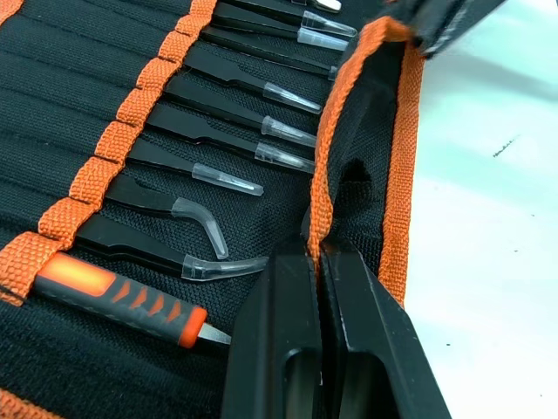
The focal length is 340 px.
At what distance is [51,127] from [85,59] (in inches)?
1.18

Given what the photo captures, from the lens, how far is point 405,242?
0.345 feet

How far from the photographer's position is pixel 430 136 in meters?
0.134

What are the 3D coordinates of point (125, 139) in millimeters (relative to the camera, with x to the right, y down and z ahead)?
(-48, -22, 108)

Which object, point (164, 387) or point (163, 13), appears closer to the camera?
point (164, 387)

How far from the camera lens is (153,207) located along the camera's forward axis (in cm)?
10.1

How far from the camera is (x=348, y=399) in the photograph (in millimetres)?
60

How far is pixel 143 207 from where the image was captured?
101 millimetres

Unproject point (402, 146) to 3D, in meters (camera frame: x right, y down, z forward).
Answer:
(0.045, -0.023, 0.124)

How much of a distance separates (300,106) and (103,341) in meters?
0.098

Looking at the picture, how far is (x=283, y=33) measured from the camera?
0.478 feet

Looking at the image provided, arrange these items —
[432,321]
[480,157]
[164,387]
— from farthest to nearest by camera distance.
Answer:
1. [480,157]
2. [432,321]
3. [164,387]

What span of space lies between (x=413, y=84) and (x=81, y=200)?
129 millimetres

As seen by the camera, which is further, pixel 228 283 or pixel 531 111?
pixel 531 111

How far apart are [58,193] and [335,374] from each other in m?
0.089

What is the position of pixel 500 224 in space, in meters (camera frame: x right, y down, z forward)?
(0.078, 0.006, 0.118)

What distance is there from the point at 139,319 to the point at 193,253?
2.3 cm

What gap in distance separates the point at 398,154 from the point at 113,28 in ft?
0.379

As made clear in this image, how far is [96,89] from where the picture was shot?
0.117 m

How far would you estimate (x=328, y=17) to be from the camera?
0.155 m

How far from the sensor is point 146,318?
83 mm

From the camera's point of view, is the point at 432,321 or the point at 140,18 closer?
the point at 432,321

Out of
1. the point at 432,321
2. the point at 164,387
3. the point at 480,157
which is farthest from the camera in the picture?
the point at 480,157
